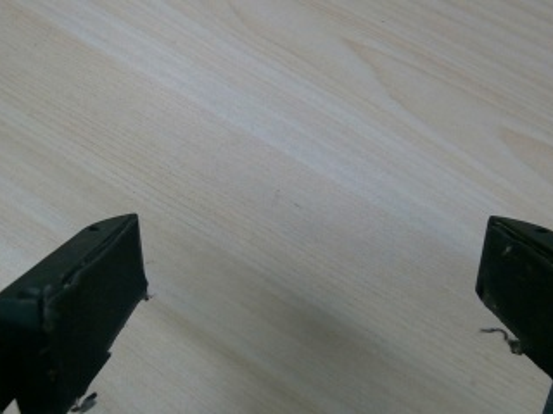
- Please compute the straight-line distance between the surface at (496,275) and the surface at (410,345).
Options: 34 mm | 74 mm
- 74 mm
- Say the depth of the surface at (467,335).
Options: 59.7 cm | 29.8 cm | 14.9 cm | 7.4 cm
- 14.9 cm
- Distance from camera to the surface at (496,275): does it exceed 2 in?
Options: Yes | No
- Yes
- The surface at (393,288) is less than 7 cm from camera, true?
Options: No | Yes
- No
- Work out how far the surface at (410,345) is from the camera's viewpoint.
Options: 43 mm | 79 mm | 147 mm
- 147 mm
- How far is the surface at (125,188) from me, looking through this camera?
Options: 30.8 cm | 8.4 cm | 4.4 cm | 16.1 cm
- 16.1 cm
